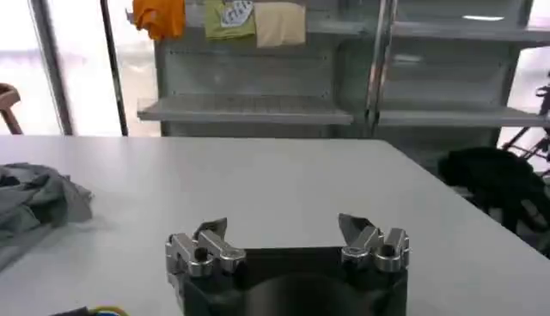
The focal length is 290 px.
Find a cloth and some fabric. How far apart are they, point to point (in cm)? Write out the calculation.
Cloth: pixel (279, 16), depth ≈ 107.1 cm
Fabric: pixel (229, 24), depth ≈ 106.1 cm
Difference in the image plane ≈ 19.0 cm
Depth difference = 107.1 - 106.1 = 1.0 cm
Total distance = √(difference in the image plane² + depth difference²) = √(19.0² + 1.0²) = 19.0 cm
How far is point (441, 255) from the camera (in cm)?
30.9
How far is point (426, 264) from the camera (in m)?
0.293
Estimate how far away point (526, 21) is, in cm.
149.7
